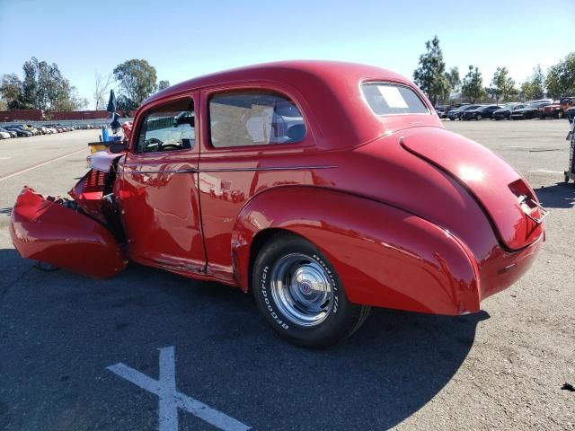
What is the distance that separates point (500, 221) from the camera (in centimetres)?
258

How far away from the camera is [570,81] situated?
221 feet

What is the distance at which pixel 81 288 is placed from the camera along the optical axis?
4.23 meters

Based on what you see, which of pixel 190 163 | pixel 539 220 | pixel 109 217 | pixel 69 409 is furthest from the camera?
pixel 109 217

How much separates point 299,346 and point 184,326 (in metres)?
0.96

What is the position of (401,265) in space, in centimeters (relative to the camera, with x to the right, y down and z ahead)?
(61, 27, 238)

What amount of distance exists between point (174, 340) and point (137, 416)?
31.8 inches

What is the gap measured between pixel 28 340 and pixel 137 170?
5.33 feet

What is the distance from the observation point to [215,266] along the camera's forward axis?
137 inches

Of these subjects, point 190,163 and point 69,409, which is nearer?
point 69,409

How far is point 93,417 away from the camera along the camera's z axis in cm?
239

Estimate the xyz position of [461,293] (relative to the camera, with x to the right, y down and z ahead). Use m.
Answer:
(0.90, 0.40, 2.29)

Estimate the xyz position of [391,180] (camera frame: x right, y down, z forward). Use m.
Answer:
(0.61, -0.21, 2.58)

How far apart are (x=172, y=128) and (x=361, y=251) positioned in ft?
7.43

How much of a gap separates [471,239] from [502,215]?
38 cm

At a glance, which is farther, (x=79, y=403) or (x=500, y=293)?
(x=500, y=293)

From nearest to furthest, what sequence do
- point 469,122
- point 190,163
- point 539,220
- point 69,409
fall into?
point 69,409
point 539,220
point 190,163
point 469,122

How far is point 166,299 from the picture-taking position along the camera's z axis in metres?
3.90

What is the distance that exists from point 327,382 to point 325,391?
9 centimetres

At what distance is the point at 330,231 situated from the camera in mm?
2582

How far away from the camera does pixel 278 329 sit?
10.1 ft

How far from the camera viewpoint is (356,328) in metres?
2.80

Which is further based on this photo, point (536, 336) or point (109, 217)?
point (109, 217)
